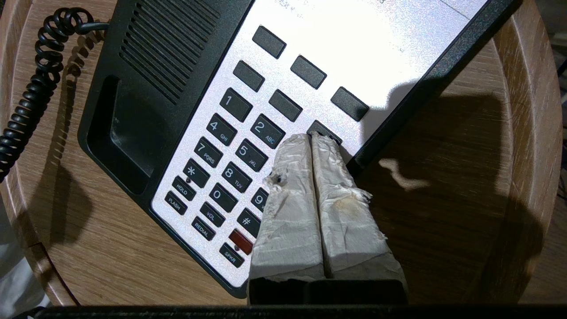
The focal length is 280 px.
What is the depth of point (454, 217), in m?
0.14
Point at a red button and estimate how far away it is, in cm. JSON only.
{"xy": [237, 237], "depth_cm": 14.7}
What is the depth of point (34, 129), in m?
0.21
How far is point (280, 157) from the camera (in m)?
0.11
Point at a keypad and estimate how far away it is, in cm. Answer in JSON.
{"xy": [219, 127], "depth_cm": 13.7}
